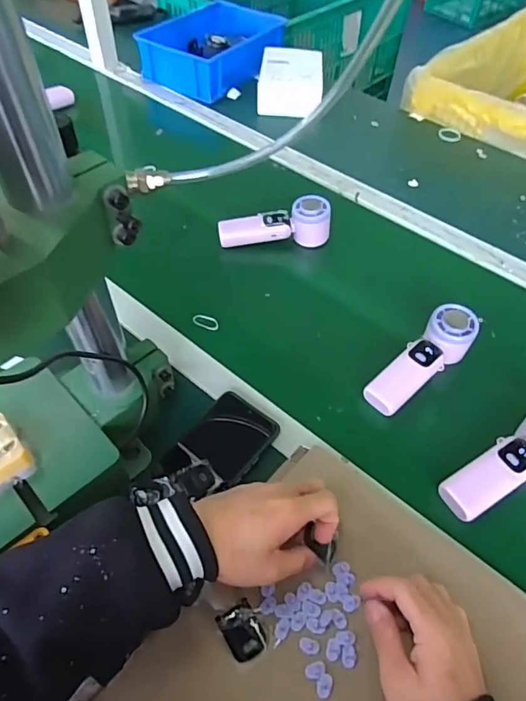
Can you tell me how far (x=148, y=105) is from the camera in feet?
3.56

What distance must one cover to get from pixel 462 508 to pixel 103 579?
0.33 meters

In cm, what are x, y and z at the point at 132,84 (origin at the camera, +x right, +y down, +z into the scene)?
(-28.0, -57.3, 104.1)

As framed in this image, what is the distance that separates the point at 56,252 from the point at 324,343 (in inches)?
15.09

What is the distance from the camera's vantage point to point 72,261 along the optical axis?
0.30 m

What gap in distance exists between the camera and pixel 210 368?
573 mm

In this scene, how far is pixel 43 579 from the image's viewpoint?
11.98 inches

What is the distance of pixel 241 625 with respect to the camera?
387mm

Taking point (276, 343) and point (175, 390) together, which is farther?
point (276, 343)

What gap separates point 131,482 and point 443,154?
0.80 meters

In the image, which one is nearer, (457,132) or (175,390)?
(175,390)

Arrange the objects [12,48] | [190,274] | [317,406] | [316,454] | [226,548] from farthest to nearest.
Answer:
[190,274]
[317,406]
[316,454]
[226,548]
[12,48]

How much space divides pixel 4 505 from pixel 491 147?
38.47 inches

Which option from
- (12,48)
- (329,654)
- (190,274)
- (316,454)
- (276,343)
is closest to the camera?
(12,48)

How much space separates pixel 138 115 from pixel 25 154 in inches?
36.99

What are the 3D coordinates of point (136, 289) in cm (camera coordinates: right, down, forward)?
(-16.7, -8.0, 63.5)

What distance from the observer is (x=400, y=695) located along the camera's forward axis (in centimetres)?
33.3

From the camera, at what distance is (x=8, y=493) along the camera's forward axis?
41.1 centimetres

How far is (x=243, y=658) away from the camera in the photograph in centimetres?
38.1

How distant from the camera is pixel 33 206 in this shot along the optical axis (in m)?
0.31

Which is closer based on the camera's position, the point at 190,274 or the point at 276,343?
the point at 276,343

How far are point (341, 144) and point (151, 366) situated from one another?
63.0 cm

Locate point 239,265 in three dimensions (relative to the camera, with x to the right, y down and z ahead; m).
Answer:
(-0.035, -0.128, 0.720)
